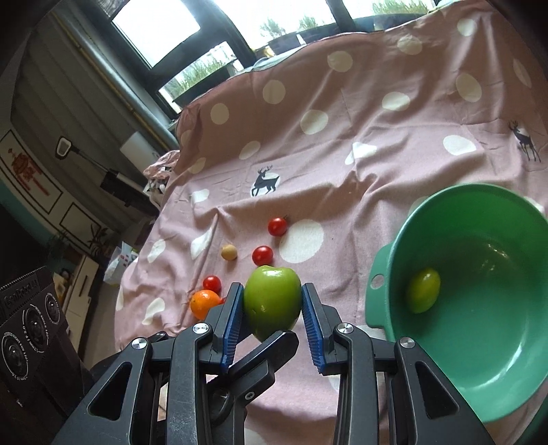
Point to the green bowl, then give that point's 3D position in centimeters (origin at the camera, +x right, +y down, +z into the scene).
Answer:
[445,202], at (16.1, -3.1, 14.8)

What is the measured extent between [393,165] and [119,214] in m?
2.255

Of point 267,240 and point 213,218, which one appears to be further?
point 213,218

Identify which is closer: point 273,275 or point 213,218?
point 273,275

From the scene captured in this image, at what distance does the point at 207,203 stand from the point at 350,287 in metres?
0.377

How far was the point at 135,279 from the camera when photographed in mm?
446

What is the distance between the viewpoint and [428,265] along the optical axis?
0.573ft

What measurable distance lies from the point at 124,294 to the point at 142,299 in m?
0.094

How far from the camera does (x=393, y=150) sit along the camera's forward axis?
0.958ft

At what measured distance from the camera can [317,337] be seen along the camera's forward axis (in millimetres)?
76

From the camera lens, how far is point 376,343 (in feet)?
0.239

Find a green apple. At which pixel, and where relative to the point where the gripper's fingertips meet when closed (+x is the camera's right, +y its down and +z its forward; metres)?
[272,301], offset (-0.001, -0.002, -0.025)

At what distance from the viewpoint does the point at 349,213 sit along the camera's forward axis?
0.888ft

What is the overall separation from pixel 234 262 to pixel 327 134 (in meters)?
0.315

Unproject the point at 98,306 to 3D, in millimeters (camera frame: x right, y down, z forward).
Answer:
(-1669, 683, 1408)

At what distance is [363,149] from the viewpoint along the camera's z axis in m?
0.311

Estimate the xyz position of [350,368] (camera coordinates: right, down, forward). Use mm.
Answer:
(26, 44, 57)

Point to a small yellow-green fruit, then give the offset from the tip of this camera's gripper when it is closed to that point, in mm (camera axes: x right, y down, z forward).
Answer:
[424,290], offset (136, 14, 23)

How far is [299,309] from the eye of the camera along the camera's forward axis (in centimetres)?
11.1

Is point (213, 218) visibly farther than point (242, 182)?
No
